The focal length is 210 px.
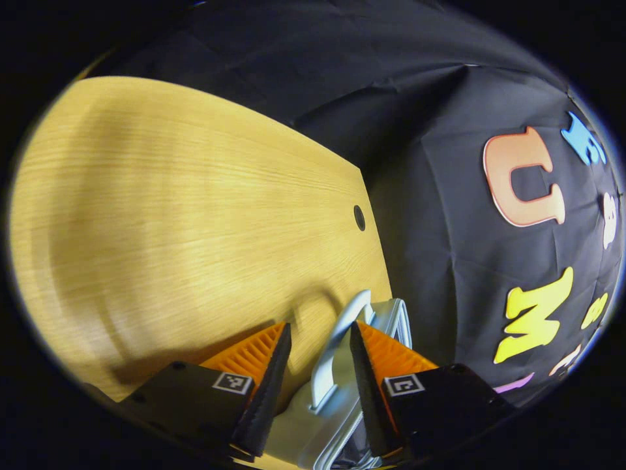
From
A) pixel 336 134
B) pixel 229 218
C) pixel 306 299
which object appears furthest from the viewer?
pixel 336 134

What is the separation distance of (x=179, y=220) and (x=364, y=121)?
19.57 inches

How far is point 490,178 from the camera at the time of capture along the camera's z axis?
1.084 feet

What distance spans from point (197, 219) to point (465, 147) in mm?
518

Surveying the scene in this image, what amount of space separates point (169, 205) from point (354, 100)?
50.2 centimetres

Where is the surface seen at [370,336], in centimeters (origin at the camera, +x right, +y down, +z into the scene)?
(3.3, 6.8, 10.5)

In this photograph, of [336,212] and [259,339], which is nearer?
[259,339]

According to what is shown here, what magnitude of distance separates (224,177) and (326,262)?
5.81 inches

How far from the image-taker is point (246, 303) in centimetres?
12.3

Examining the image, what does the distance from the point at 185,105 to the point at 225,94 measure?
36.6cm

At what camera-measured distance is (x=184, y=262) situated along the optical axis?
9.5cm

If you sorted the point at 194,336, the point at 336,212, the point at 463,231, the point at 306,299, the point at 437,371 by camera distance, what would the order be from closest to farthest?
the point at 437,371 → the point at 194,336 → the point at 306,299 → the point at 336,212 → the point at 463,231

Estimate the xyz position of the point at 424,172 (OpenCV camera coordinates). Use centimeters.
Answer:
(24.8, -16.2, 39.9)

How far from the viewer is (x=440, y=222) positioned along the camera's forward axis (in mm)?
400

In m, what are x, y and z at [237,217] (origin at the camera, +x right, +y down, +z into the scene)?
(-0.051, -0.014, 0.133)

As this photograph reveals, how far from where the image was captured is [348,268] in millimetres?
275

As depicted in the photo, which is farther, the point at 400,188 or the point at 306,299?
the point at 400,188

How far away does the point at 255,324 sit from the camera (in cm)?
12.4

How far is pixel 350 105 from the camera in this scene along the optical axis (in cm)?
41.2

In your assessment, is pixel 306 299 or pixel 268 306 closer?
pixel 268 306

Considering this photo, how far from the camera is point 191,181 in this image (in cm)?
10.6

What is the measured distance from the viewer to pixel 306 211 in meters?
0.214

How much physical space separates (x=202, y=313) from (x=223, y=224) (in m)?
0.062
